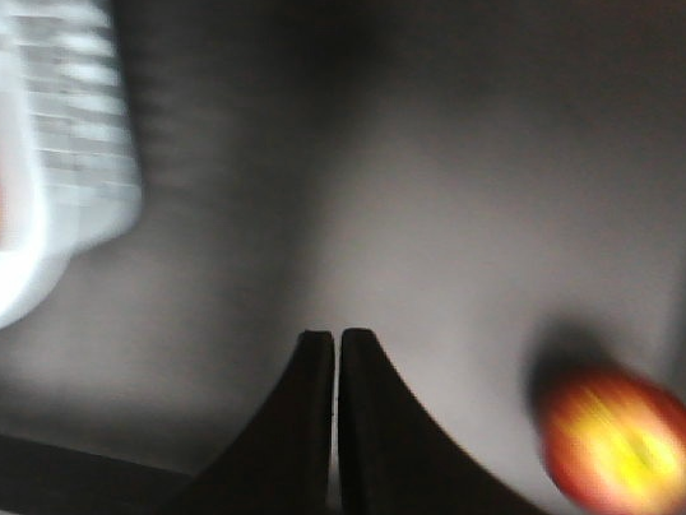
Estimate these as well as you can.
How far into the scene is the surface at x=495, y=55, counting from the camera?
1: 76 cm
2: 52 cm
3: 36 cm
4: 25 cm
3

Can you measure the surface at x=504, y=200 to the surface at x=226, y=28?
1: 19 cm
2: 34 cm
1

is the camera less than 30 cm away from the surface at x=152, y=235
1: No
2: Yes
1

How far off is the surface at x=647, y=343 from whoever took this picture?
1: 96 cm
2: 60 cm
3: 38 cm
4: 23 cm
3

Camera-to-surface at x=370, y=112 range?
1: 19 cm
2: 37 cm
2

